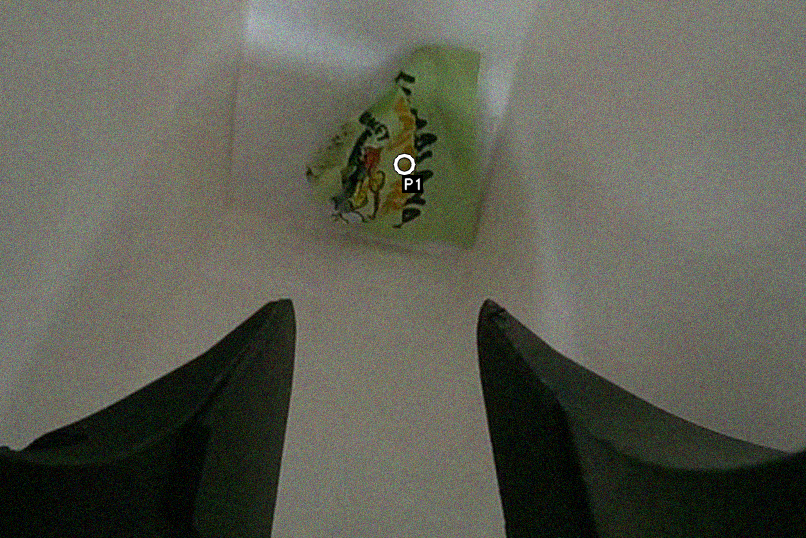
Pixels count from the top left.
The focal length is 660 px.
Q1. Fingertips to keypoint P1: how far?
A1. 13.5 centimetres.

